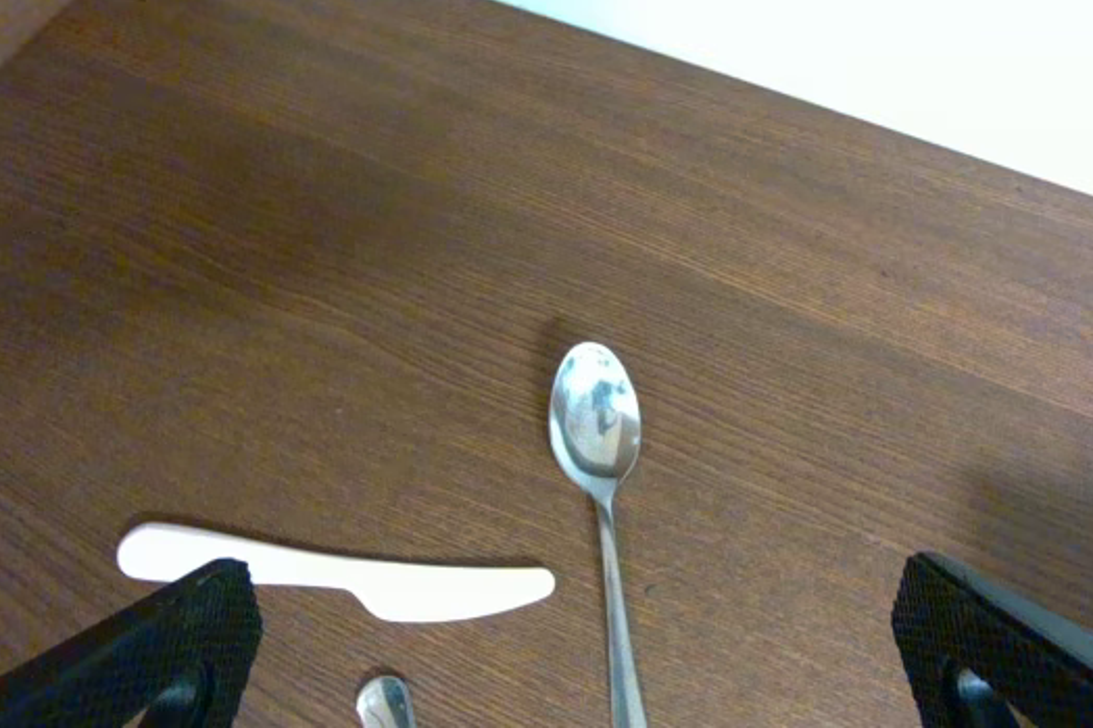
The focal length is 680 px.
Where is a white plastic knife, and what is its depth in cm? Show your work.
Position in the image: (409, 593)
Opposite edges: (117, 553), (534, 602)
Apparent size = sqrt((534 - 117)^2 + (602 - 553)^2) = 420 px
Real size: about 17.0 cm
Depth = focal length * real size / apparent size = 680 * 17.0 / 420 = 27.5 cm
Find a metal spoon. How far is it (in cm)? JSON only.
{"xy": [591, 411], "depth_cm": 29.5}
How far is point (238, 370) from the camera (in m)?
0.313
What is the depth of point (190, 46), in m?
0.401
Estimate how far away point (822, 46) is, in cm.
38.2
